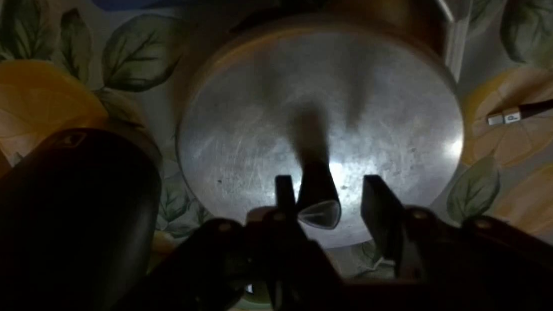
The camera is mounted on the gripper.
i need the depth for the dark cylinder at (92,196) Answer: 15.9 cm
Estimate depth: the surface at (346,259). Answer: 29.5 cm
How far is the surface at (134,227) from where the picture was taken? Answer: 17.0 cm
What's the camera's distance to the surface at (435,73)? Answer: 16.4 cm
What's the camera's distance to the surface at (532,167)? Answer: 25.2 cm
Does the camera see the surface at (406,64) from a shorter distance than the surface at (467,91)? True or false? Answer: true
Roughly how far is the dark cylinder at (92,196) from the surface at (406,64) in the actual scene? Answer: 14.9 cm
